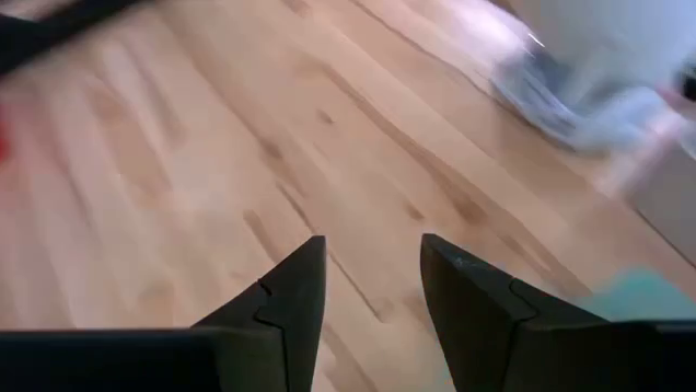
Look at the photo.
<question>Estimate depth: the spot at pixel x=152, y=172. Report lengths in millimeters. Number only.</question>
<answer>381</answer>
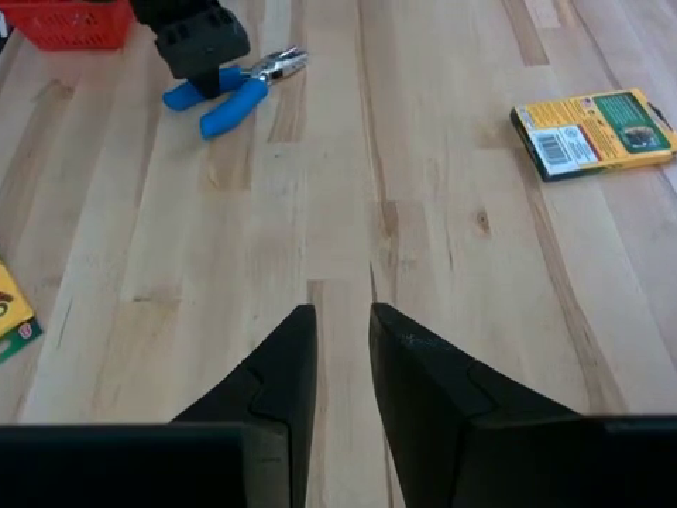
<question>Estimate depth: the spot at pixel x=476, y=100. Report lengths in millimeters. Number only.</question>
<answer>406</answer>
